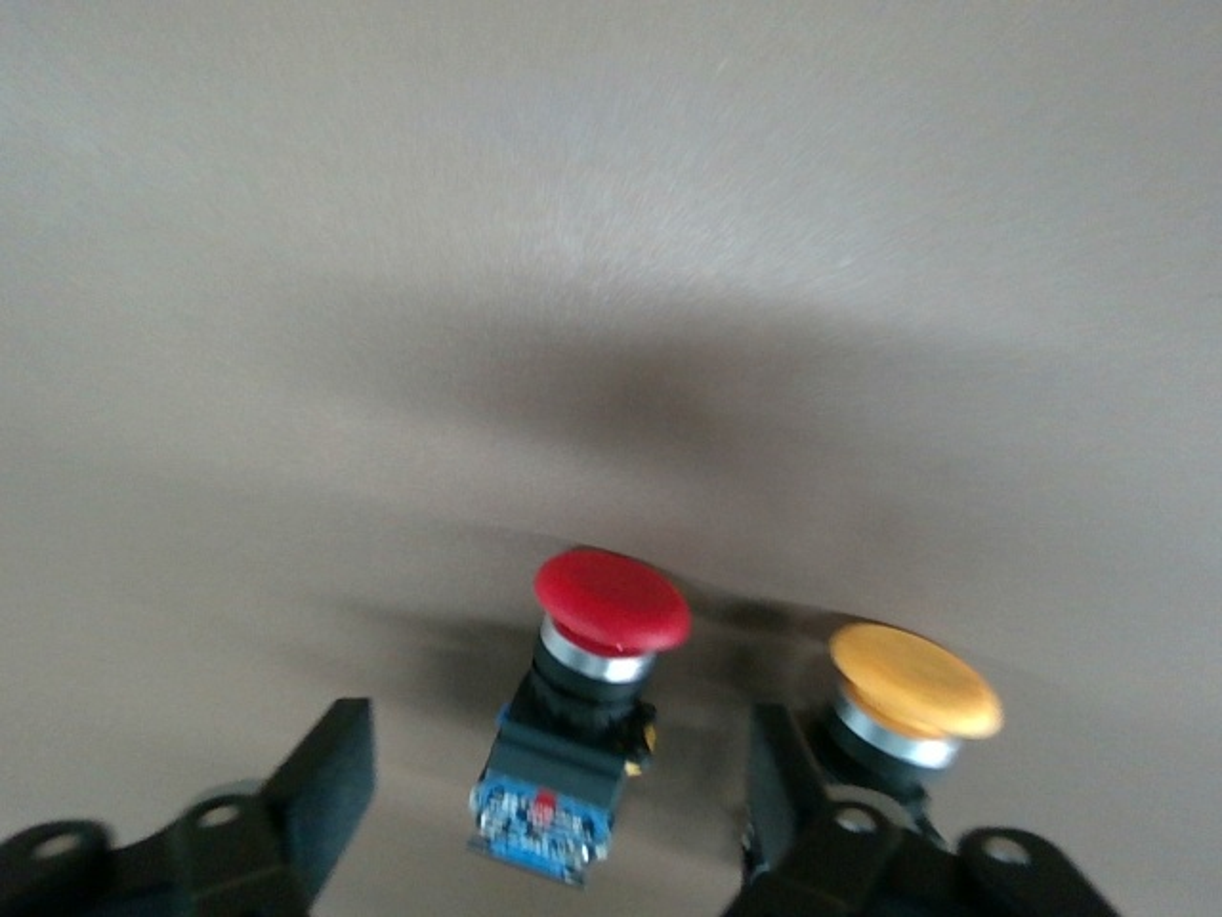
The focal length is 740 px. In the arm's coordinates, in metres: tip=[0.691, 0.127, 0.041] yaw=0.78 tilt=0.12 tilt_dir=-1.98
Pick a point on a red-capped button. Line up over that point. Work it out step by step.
Red-capped button: at (579, 736)
Going straight down, the gripper lands at: (574, 708)
Offset right in the picture ≈ 0.001 m
Offset up in the picture ≈ -0.008 m
Picture right, in the arm's axes = (cos(yaw), sin(yaw)) = (cos(0.78), sin(0.78)) = (0.711, 0.703)
Picture up, in the arm's axes = (-sin(yaw), cos(yaw)) = (-0.703, 0.711)
Move = offset right × picture right + offset up × picture up = 0.001 × (0.711, 0.703) + (-0.008) × (-0.703, 0.711) = (0.006, -0.005) m
New position = tip + move = (0.691, 0.127) + (0.006, -0.005) = (0.697, 0.122) m
Distance to move = √(0.006² + (-0.005)²) = 0.008 m
Lined up before the move (within 0.02 m)? 0.008 < 0.02, so yes
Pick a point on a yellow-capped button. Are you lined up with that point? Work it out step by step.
Yellow-capped button: at (907, 703)
Going straight down, the gripper lands at: (574, 708)
Offset right in the picture ≈ 0.076 m
Offset up in the picture ≈ 0.003 m
Picture right, in the arm's axes = (cos(yaw), sin(yaw)) = (cos(0.78), sin(0.78)) = (0.711, 0.703)
Picture up, in the arm's axes = (-sin(yaw), cos(yaw)) = (-0.703, 0.711)
Move = offset right × picture right + offset up × picture up = 0.076 × (0.711, 0.703) + 0.003 × (-0.703, 0.711) = (0.052, 0.056) m
New position = tip + move = (0.691, 0.127) + (0.052, 0.056) = (0.743, 0.183) m
Distance to move = √(0.052² + 0.056²) = 0.076 m
Lined up (within 0.02 m)? 0.076 ≥ 0.02, so no
